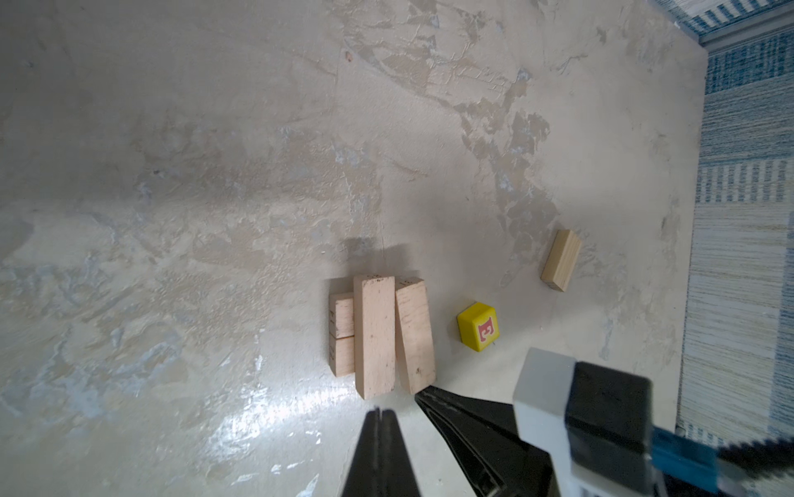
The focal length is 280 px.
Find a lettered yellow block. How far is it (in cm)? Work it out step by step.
Pixel: (478, 326)
Edges: (459, 331), (498, 323)
Size in pixels = √((498 − 459)² + (331 − 323)²) = 40 px
Actual size ≈ 3.5 cm
Distance = focal length × actual size ÷ size in pixels = 280 × 3.5 ÷ 40 = 24.5 cm
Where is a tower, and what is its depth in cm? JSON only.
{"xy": [375, 335], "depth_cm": 18.3}
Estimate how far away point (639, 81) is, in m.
0.391
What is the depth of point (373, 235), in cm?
21.0
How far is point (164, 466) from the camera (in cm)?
15.8
